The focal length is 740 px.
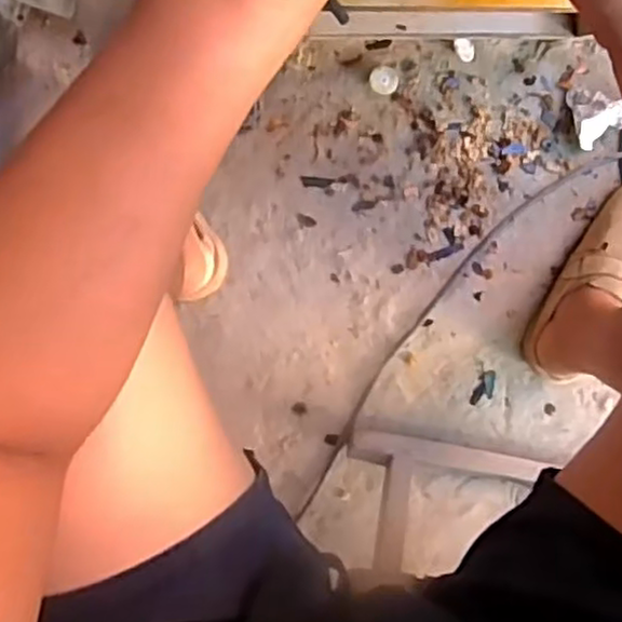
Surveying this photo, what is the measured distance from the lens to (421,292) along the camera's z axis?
2.647ft

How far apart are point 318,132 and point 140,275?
1.712 ft

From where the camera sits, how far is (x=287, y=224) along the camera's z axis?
798 mm

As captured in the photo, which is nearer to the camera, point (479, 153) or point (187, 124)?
point (187, 124)

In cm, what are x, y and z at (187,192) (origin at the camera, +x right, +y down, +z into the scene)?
(-4.3, -4.5, 27.9)

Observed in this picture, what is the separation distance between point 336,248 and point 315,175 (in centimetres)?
8.2

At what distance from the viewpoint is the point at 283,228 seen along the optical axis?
79.9cm

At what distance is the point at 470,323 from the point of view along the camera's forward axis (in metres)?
0.813

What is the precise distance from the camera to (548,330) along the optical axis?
30.73 inches

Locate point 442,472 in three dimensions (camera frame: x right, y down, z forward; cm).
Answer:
(15.3, 17.7, 85.5)

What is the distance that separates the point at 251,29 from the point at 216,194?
0.547 m

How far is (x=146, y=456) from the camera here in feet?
1.352

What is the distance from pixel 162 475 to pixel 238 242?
1.367 ft

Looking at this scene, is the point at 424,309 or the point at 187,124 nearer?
the point at 187,124

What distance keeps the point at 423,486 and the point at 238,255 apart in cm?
32.9

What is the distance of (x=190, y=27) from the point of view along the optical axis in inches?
9.79

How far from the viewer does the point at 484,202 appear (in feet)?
2.574

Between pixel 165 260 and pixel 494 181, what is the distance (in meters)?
0.567

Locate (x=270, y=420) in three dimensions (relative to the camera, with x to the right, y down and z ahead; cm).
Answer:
(-3.6, 11.2, 85.4)

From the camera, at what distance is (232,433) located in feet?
2.808
